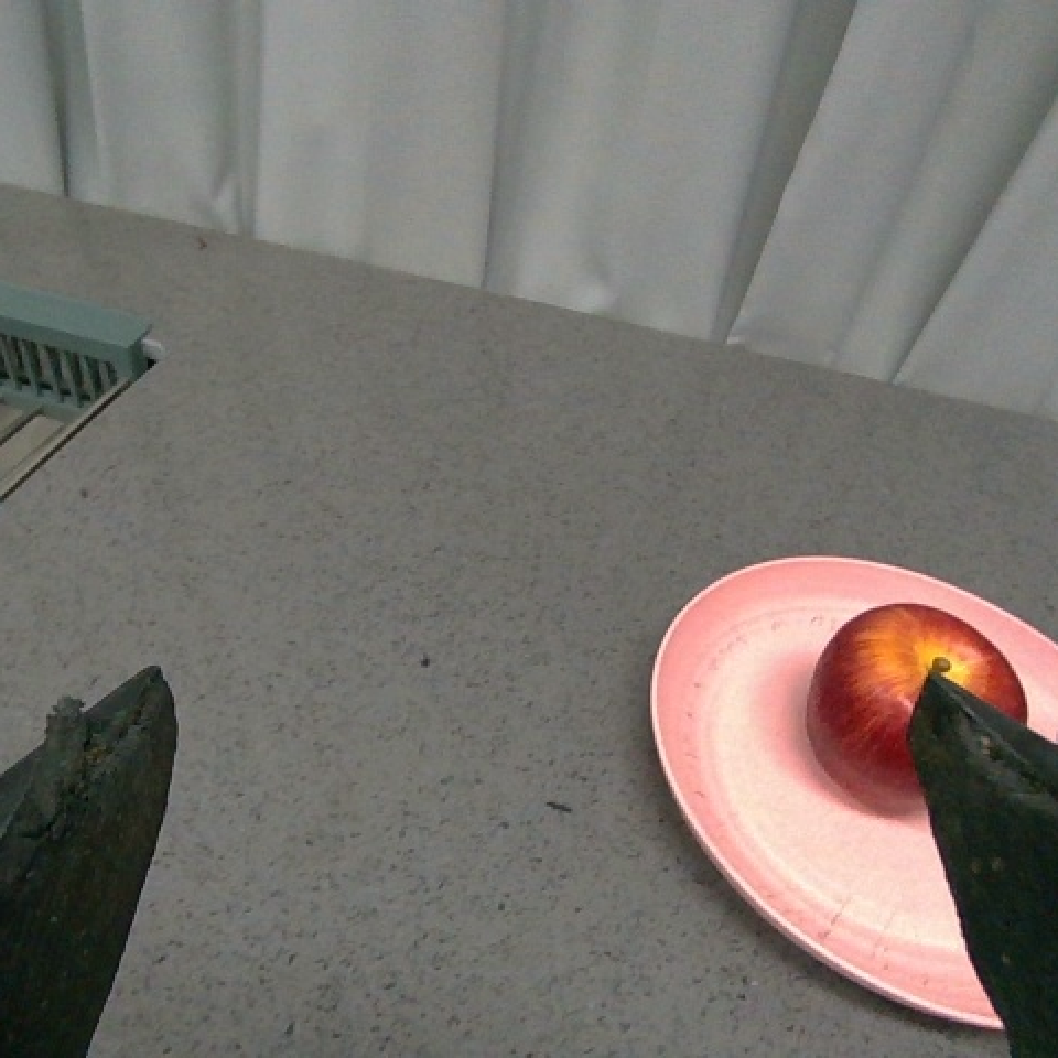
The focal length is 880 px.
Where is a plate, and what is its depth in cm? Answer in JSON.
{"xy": [843, 876], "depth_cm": 35.2}
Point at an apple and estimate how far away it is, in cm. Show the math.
Position in the image: (878, 660)
Endpoints: (821, 761), (982, 634)
Apparent size = sqrt((982 - 821)^2 + (761 - 634)^2) = 205 px
True size ≈ 8.2 cm
Distance from the camera = focal length * true size / apparent size = 880 * 8.2 / 205 = 35.2 cm
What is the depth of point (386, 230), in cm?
71.8
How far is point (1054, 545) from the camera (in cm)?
53.0
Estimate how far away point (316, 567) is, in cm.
47.0
